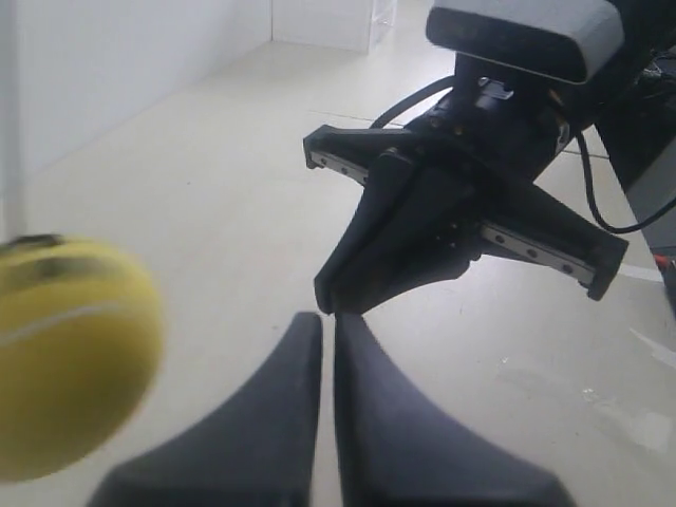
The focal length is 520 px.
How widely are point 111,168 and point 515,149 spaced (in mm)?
548

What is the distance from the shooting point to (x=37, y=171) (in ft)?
2.028

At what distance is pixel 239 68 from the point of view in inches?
40.12

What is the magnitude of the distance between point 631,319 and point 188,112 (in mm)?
656

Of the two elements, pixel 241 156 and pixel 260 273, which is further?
pixel 241 156

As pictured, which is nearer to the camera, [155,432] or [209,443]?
[209,443]

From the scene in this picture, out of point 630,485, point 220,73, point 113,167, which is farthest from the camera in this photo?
point 220,73

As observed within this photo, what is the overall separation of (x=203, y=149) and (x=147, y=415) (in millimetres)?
426

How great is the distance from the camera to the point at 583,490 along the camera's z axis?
33.0 cm

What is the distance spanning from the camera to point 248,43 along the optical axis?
1.088 metres

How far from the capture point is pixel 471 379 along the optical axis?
39.9 centimetres

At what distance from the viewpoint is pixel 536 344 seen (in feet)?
1.423

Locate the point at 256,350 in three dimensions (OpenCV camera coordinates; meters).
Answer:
(-0.063, 0.095, 0.411)

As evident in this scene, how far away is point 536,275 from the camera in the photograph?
51.3 centimetres

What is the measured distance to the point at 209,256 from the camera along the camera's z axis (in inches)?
20.09

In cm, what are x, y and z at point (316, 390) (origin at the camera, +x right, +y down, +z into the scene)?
(-0.3, 2.8, 9.0)

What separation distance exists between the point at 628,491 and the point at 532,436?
0.205ft
